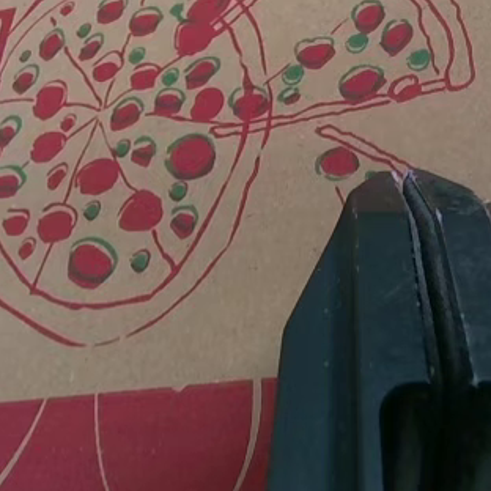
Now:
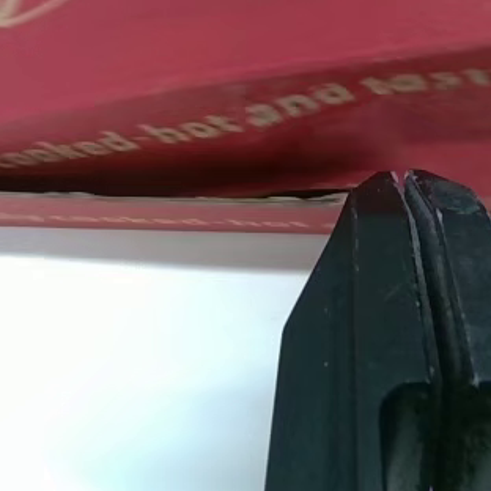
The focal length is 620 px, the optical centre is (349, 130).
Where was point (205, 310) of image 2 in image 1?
out of view
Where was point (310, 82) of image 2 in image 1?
out of view
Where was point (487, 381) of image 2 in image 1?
on the gripper
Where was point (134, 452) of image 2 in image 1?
out of view
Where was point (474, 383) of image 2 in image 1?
on the gripper
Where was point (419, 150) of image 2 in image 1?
out of view
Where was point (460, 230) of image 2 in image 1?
on the gripper
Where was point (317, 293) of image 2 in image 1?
on the gripper
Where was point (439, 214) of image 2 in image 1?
on the gripper
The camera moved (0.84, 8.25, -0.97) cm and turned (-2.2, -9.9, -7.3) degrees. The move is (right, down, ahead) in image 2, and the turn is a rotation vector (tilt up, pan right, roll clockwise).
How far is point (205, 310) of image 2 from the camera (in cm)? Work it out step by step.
Match in image 1: out of view, so can't triangulate
Depth ≈ 15.6 cm
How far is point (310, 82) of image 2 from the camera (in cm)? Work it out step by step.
Match in image 1: out of view, so can't triangulate
Depth ≈ 9.5 cm
